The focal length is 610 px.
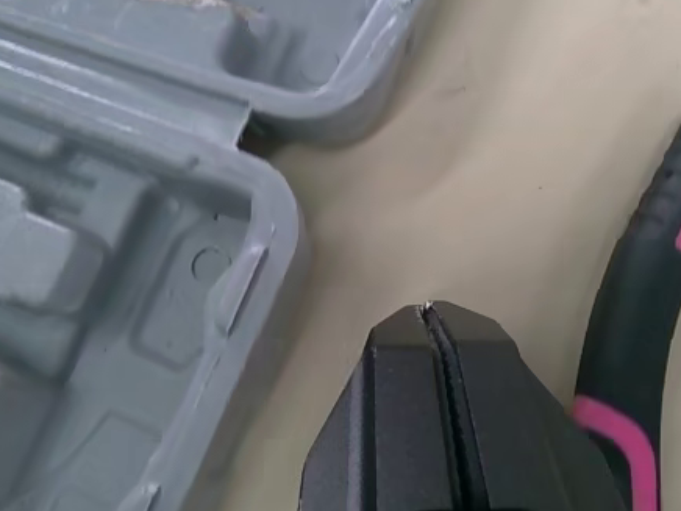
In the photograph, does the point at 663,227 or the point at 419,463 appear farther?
the point at 663,227

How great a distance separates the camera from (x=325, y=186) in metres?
0.124

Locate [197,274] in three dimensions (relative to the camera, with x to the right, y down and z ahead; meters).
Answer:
(-0.027, 0.004, 0.117)

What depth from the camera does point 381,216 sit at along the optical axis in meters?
0.121

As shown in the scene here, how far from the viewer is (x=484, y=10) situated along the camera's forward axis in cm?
12.9

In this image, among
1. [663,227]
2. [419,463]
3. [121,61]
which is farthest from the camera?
[121,61]

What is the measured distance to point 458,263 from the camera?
11.5 cm

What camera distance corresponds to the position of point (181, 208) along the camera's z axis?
119 mm

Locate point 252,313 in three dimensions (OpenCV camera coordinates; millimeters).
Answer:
(-14, 9, 99)

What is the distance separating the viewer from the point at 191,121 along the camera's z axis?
113 millimetres

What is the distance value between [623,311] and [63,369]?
0.335ft

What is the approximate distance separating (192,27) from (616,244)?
0.090 metres

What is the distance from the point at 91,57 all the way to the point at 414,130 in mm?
65

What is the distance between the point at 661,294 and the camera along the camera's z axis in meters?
0.096

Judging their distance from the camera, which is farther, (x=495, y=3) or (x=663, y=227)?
(x=495, y=3)

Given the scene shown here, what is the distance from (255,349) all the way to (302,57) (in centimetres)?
6.2

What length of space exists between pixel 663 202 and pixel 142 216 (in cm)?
9.3

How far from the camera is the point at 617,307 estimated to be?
97 mm

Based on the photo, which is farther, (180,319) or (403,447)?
(180,319)

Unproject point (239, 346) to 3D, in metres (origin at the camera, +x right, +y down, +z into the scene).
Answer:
(-0.016, 0.015, 0.099)

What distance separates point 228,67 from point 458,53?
47 millimetres

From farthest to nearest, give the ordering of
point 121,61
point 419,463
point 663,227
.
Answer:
point 121,61 → point 663,227 → point 419,463

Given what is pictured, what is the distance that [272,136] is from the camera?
0.124 meters
